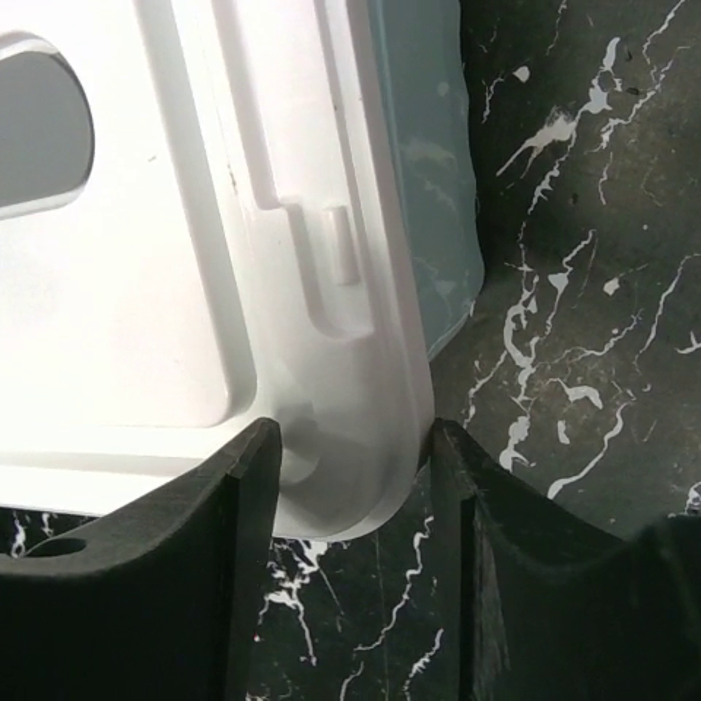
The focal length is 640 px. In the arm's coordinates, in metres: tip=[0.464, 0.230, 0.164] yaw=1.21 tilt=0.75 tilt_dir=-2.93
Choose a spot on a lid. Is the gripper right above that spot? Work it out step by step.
Lid: pixel (91, 266)
Where the gripper would land: (353, 431)
Error right in the image ≈ -0.066 m
Error up in the image ≈ 0.037 m
Image right, in the arm's axes = (cos(yaw), sin(yaw)) = (cos(1.21), sin(1.21)) = (0.353, 0.936)
Image up, in the arm's axes = (-sin(yaw), cos(yaw)) = (-0.936, 0.353)
Move = error right · image right + error up · image up = -0.066 · (0.353, 0.936) + 0.037 · (-0.936, 0.353) = (-0.058, -0.049) m
New position = tip + move = (0.464, 0.230) + (-0.058, -0.049) = (0.406, 0.181) m
Distance to move = √((-0.058)² + (-0.049)²) = 0.076 m
Lined up (within 0.02 m)? 0.076 ≥ 0.02, so no
